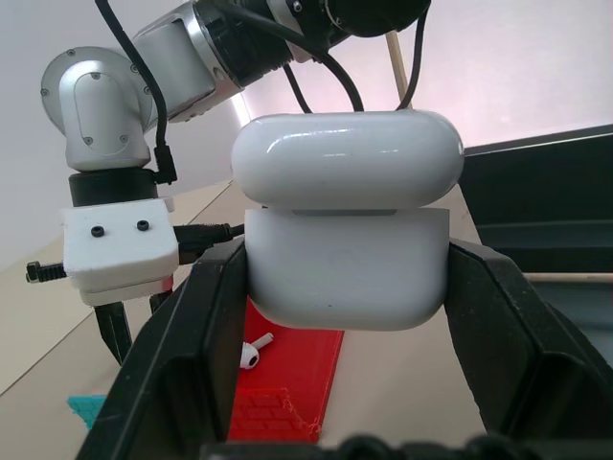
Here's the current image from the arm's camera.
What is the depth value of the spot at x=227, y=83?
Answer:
0.243 metres, roughly.
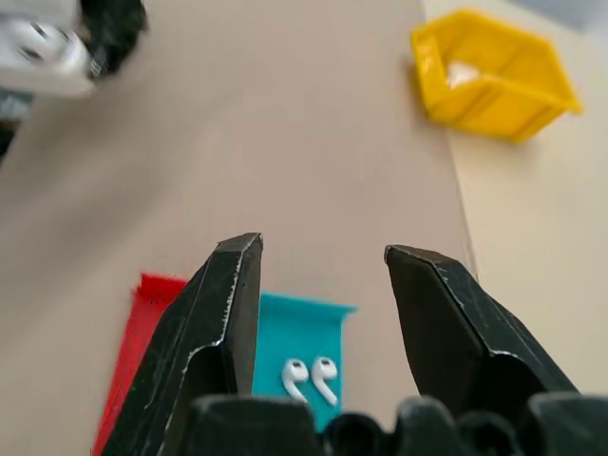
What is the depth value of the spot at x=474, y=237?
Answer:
0.371 metres, roughly.
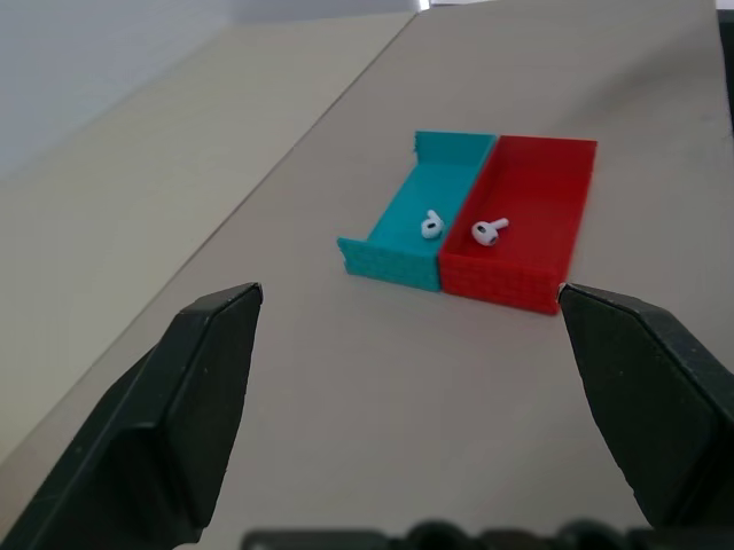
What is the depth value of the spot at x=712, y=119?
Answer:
0.354 metres, roughly.
